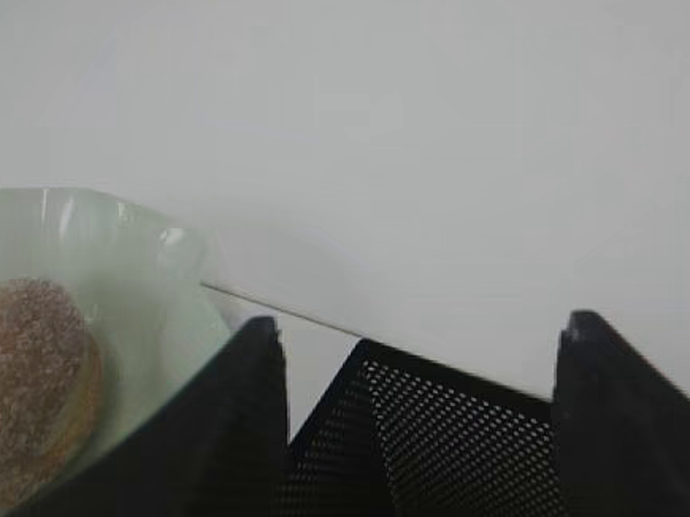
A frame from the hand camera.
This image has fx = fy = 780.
Query: L/R offset to the bread from the tips? In centimetres, please.
Result: Left: 13.9 centimetres.
Query: how much further does the gripper need to advance to be level with the bread
In centimetres, please.
Result: 12.3 centimetres.
Query: Up-down offset from the TCP line to the bread, per the wrist camera? In centimetres, please.
Result: Down: 10.3 centimetres.
